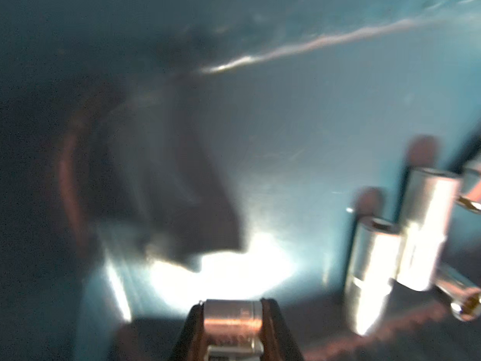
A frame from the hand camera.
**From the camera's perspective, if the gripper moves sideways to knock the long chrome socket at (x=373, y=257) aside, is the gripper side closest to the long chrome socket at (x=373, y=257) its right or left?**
right

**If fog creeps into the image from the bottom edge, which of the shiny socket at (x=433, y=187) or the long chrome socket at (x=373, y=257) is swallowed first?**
the long chrome socket

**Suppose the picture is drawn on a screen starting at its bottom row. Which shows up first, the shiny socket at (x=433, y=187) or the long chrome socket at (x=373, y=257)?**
the long chrome socket

